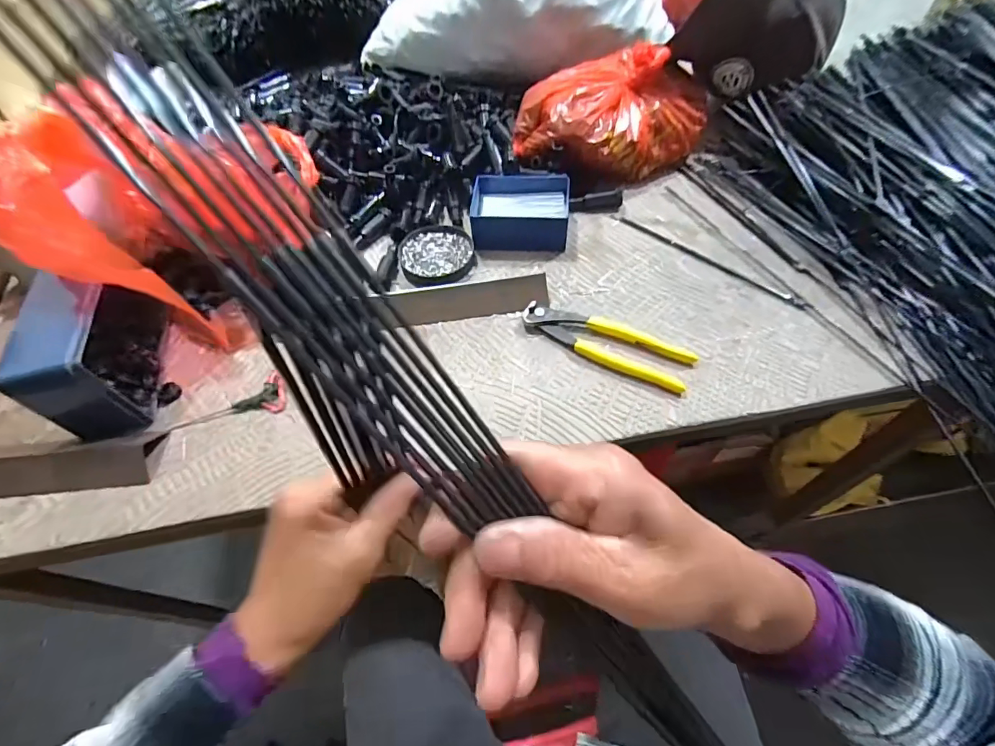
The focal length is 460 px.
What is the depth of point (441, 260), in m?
0.527
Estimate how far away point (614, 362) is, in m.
0.440
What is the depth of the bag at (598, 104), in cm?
58.3
